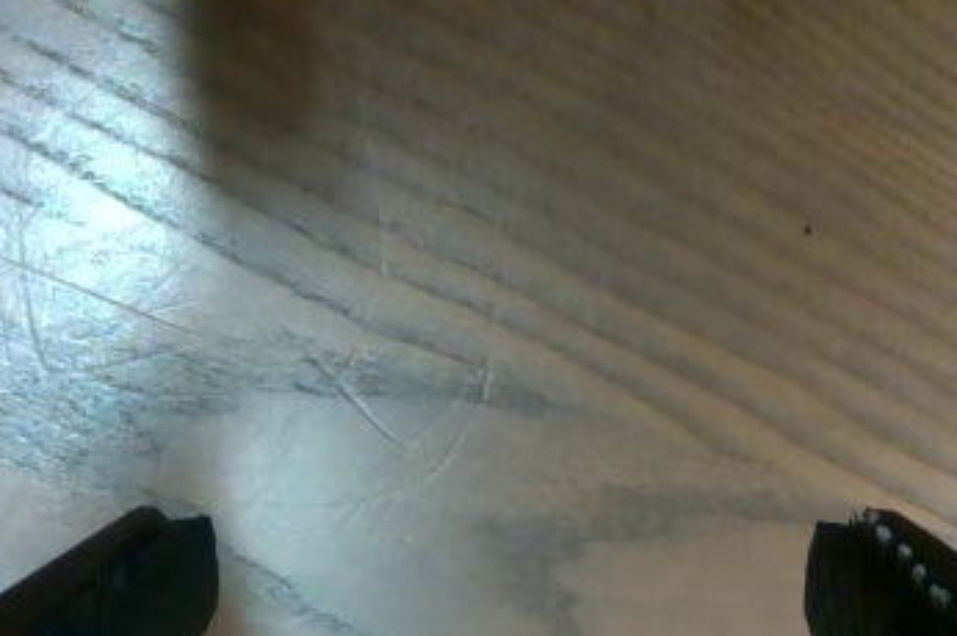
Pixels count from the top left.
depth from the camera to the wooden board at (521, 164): 14.8 cm
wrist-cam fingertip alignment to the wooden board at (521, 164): 0.1 cm to the right and 1.9 cm up
